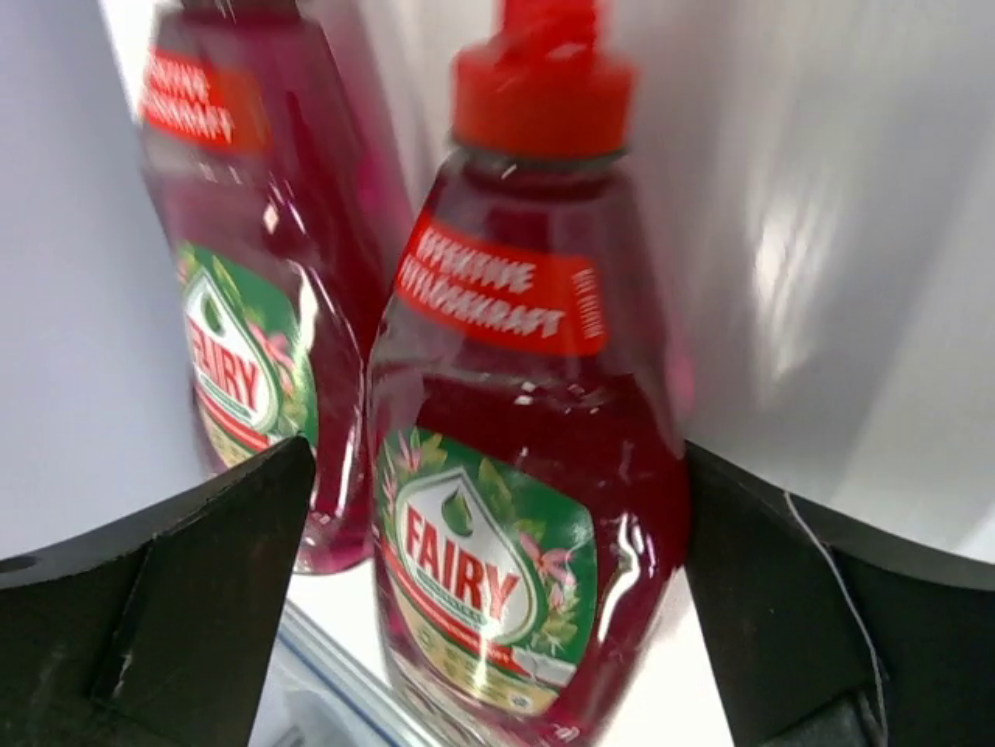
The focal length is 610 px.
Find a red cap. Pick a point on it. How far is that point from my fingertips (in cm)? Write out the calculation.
Where the fingertips would meet: pixel (492, 458), depth ≈ 14.9 cm
Red cap: pixel (540, 94), depth ≈ 9.4 cm
Forward = object depth − fingertip depth = 9.4 − 14.9 = -5.5 cm
Right of the fingertips ≈ 0.8 cm
Down from the fingertips ≈ -6.4 cm
Distance = √(forward² + right² + down²) = √((-5.5)² + 0.8² + (-6.4)²) = 8.5 cm
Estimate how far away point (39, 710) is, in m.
0.065
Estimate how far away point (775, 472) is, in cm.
13.6
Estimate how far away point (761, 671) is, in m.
0.100
